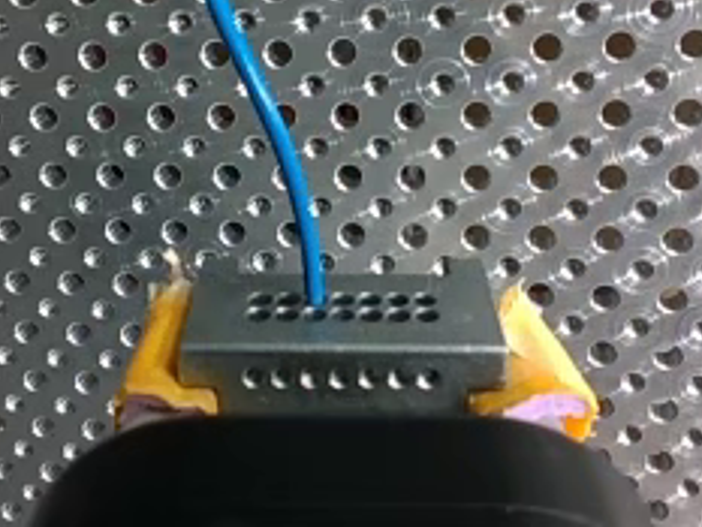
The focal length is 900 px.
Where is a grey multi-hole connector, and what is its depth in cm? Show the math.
Position in the image: (399, 347)
Edge pixels: (181, 344), (500, 336)
Size in pixels = √((500 - 181)² + (344 - 336)²) = 319 px
Actual size ≈ 4.3 cm
Distance from the camera = focal length · actual size / size in pixels = 900 · 4.3 / 319 = 12.1 cm
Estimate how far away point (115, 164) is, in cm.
29.9
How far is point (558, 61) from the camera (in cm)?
26.5
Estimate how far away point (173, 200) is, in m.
0.300
